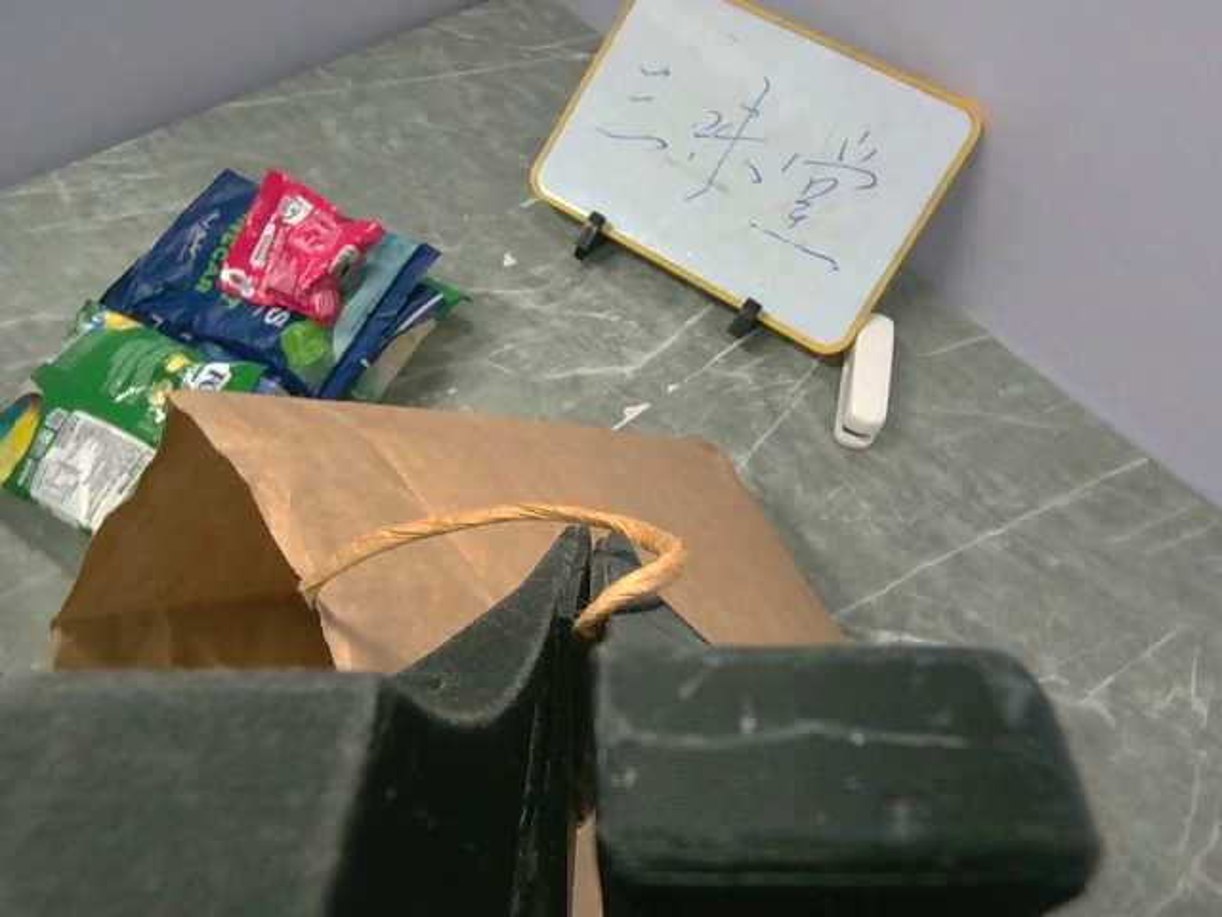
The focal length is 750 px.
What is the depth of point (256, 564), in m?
0.281
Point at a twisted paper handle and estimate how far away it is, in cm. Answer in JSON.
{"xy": [646, 581], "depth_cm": 10.1}
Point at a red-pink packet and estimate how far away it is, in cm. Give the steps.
Location: (294, 249)
Edge pixels: (274, 304), (326, 200)
Size in the image = sqrt((326 - 274)^2 + (304 - 200)^2) = 116 px
True size ≈ 7.9 cm
Depth = focal length * true size / size in the image = 750 * 7.9 / 116 = 51.1 cm
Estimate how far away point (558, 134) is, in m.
0.622
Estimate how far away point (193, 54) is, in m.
0.682
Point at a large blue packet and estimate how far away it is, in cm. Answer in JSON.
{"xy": [172, 291], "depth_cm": 52.2}
